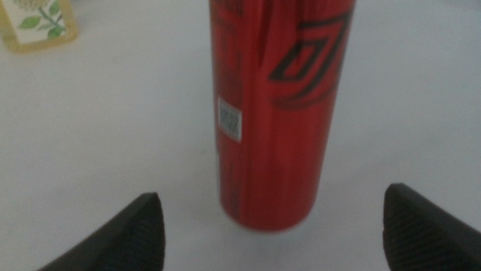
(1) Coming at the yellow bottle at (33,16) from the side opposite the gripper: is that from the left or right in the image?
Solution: left
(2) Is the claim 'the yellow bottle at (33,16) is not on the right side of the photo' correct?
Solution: yes
